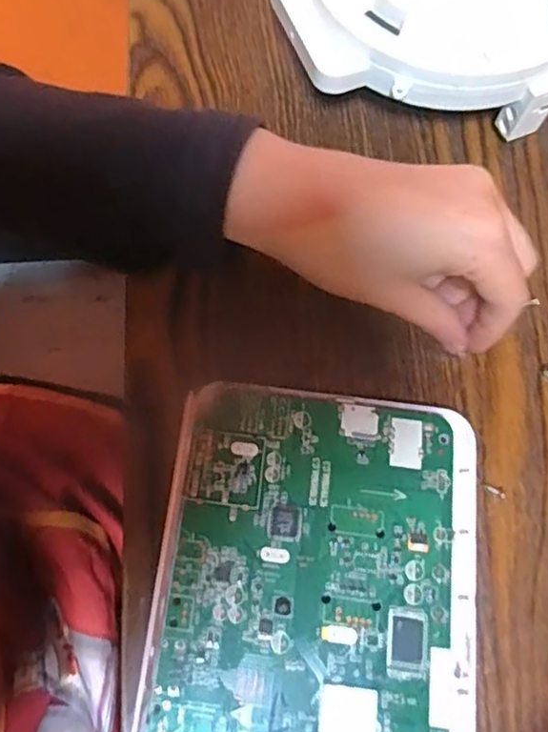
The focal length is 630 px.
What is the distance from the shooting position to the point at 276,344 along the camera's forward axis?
0.28 meters

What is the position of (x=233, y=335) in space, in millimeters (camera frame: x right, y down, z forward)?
(-18, -15, 278)

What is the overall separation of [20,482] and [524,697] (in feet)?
0.95

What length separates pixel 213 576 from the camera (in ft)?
0.81

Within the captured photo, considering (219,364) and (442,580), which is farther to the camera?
(219,364)

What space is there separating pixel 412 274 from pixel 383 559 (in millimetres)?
110

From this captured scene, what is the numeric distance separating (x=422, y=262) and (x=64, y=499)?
276mm

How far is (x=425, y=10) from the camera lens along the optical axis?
0.27m

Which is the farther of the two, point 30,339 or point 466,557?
point 30,339

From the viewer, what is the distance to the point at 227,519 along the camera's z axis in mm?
254

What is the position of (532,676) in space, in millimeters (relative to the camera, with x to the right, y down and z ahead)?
(97, 116, 255)

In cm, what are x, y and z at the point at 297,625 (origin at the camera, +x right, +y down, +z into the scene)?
(0.8, 9.6, 24.5)

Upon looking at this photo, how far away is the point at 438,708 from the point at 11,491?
0.882 feet

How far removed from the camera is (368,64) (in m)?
0.27

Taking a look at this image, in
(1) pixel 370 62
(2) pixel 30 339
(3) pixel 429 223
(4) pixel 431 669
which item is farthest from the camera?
(2) pixel 30 339

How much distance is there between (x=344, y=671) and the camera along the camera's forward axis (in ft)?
0.79

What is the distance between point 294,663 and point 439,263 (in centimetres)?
15.6

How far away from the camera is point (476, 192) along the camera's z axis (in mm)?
225

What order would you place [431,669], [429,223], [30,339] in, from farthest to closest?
[30,339] → [431,669] → [429,223]

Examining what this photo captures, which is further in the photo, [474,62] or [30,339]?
[30,339]

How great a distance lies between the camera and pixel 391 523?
256 mm

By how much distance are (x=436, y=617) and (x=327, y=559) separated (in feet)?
0.15

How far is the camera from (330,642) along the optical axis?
0.24 meters
